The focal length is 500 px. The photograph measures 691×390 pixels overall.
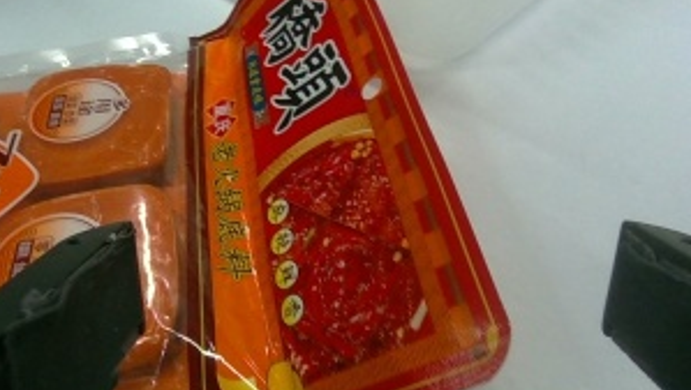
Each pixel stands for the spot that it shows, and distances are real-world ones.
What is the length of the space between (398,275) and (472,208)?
0.062 meters

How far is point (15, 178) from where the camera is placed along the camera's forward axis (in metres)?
0.165

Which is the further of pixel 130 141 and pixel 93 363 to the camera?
pixel 130 141

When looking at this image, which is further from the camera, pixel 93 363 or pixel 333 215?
pixel 333 215

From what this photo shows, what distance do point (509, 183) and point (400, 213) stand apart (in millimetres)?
67

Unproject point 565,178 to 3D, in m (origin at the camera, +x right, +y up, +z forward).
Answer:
(0.079, 0.006, 0.184)

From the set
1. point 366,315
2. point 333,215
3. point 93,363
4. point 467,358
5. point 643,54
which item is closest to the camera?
point 93,363

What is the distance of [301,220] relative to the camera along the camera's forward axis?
155 mm

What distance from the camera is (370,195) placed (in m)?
0.144

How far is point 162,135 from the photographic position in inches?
7.19

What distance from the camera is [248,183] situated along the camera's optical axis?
0.584 ft

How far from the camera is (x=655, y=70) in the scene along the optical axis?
0.215 m

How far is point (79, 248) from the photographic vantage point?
0.256 feet

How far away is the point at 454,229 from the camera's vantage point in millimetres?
123

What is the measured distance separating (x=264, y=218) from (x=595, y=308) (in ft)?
0.352

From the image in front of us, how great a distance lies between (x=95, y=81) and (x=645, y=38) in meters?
0.234

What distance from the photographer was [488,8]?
236 millimetres

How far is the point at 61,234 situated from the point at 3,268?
0.059ft

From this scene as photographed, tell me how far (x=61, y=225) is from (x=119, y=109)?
54mm

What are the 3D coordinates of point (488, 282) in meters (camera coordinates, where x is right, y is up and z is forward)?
(0.032, -0.020, 0.112)

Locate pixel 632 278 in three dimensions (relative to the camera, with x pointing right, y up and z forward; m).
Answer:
(0.048, -0.014, 0.085)

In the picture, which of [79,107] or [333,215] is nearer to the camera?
[333,215]

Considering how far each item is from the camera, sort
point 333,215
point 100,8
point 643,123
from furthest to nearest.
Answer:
point 100,8 → point 643,123 → point 333,215
